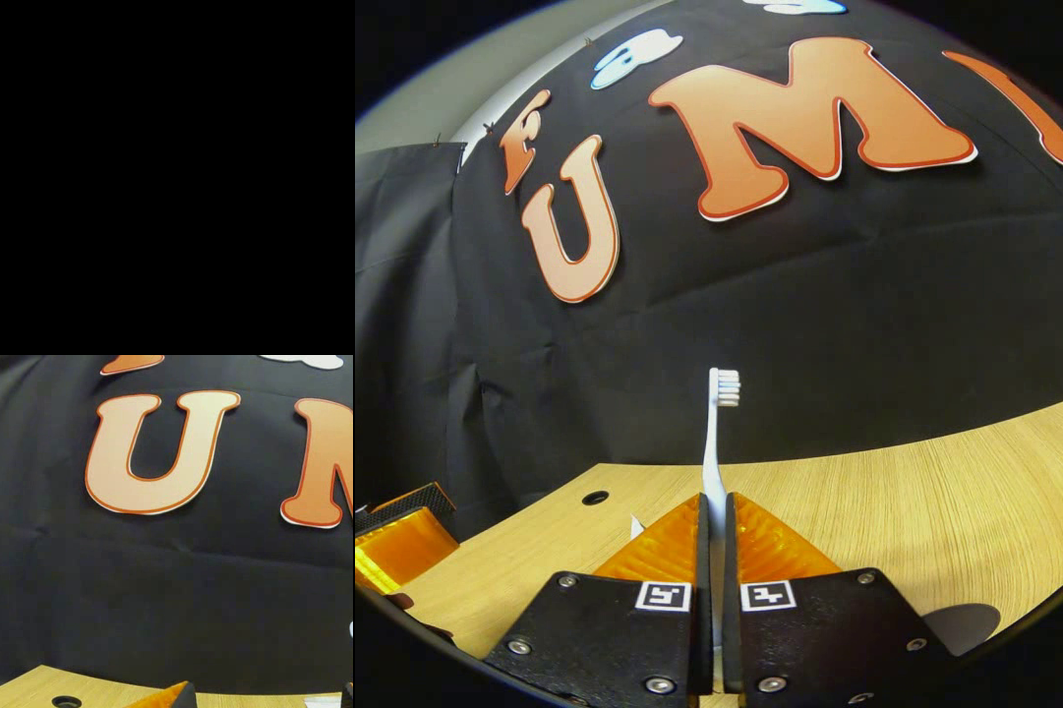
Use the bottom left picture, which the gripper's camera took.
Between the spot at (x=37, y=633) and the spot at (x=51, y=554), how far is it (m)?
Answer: About 0.214 m apart.
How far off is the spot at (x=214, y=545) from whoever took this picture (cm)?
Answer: About 55.5 cm from the camera.
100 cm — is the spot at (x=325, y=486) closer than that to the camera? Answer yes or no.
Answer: Yes.
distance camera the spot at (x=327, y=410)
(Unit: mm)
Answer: 576 mm.
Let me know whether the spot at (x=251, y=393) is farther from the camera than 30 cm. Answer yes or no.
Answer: Yes.
